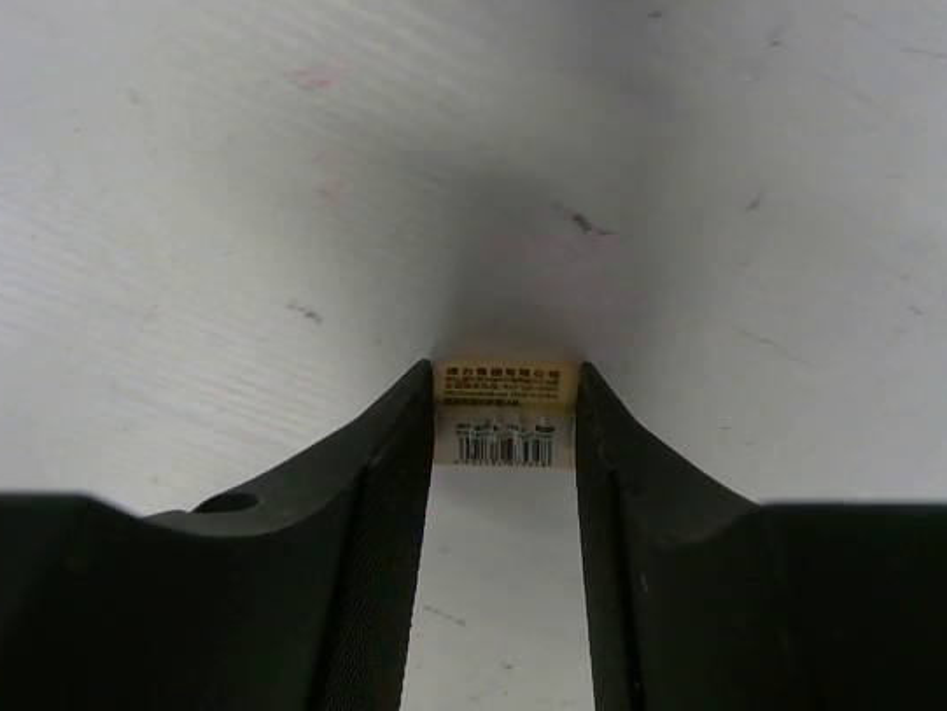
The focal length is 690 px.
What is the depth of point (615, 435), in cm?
10.2
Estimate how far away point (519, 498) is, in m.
0.18
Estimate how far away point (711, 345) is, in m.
0.14
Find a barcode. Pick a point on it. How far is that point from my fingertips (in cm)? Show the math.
Where the fingertips would meet: at (506, 377), depth ≈ 14.9 cm
Barcode: at (487, 443), depth ≈ 14.9 cm
Ahead = object depth - fingertip depth = 14.9 - 14.9 = 0.0 cm
Right of the fingertips ≈ -0.4 cm
Down from the fingertips ≈ 1.4 cm
Distance = sqrt(ahead^2 + right^2 + down^2) = sqrt(0.0^2 + (-0.4)^2 + 1.4^2) = 1.5 cm
